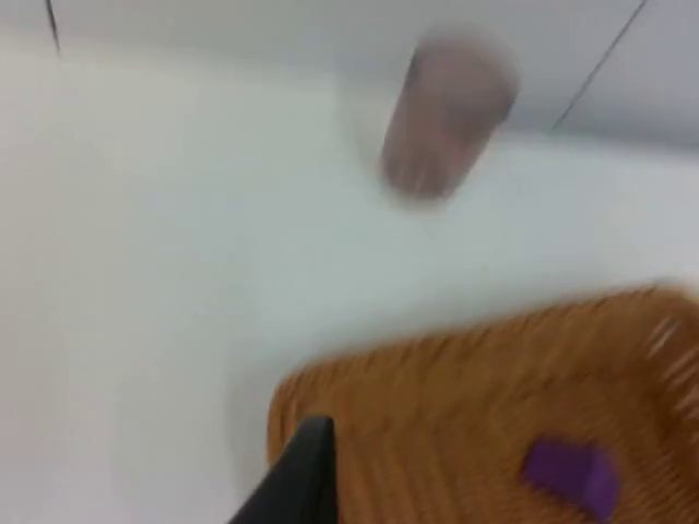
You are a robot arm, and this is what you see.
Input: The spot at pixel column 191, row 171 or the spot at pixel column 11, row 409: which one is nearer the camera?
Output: spot at pixel column 11, row 409
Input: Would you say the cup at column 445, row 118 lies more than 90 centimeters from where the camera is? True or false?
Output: False.
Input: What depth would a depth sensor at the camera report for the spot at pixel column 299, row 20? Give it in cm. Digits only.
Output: 50.7
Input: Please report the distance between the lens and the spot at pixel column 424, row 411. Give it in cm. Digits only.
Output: 43.5
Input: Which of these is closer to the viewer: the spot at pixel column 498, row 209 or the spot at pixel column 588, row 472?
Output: spot at pixel column 588, row 472
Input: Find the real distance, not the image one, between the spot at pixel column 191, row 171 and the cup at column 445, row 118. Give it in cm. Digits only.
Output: 18.6
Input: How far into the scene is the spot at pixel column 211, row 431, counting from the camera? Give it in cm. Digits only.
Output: 40.5
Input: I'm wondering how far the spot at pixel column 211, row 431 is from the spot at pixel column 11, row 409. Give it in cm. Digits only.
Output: 11.3
